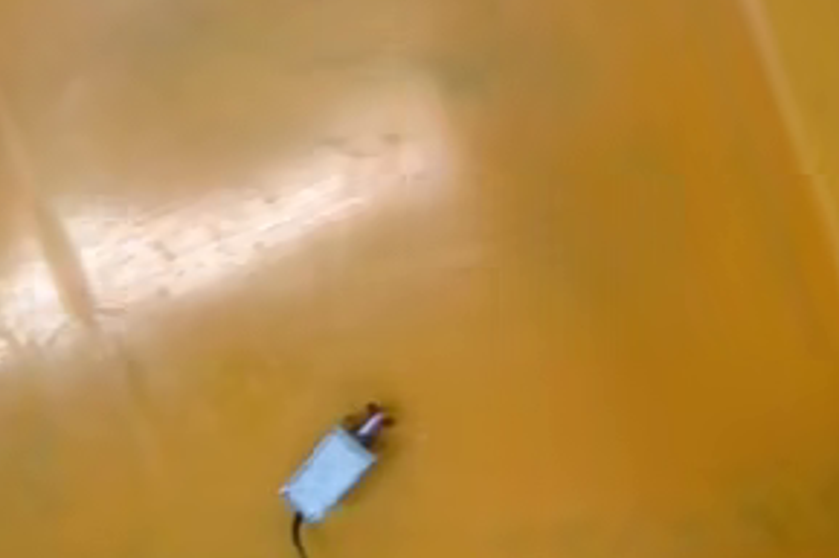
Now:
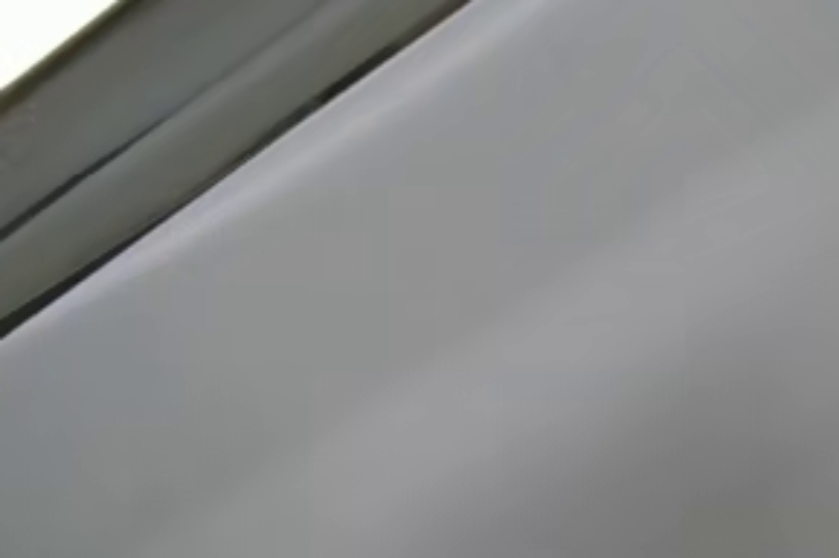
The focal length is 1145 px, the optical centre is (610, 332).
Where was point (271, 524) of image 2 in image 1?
out of view
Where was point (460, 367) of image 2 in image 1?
out of view
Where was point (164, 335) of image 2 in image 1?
out of view
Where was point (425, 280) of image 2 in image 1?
out of view
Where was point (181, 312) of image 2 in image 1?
out of view
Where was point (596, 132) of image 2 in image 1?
out of view
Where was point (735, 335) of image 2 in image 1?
out of view
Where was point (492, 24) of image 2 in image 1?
out of view
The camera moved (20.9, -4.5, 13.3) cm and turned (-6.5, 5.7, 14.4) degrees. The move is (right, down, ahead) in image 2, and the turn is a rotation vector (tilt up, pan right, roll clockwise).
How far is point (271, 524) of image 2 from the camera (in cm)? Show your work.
In image 1: out of view, so can't triangulate
Depth by eye ≈ 11.3 cm
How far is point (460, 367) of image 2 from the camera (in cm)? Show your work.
In image 1: out of view, so can't triangulate
Depth by eye ≈ 10.9 cm
